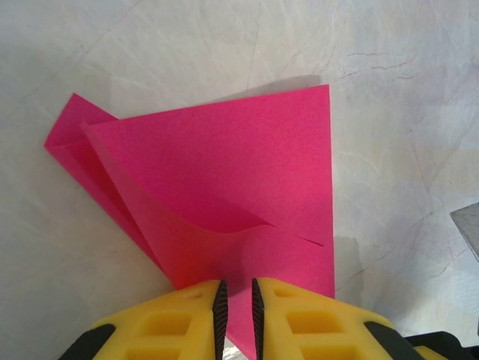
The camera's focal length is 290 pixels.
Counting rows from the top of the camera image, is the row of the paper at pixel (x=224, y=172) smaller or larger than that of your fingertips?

smaller

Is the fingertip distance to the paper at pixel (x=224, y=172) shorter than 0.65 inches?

no

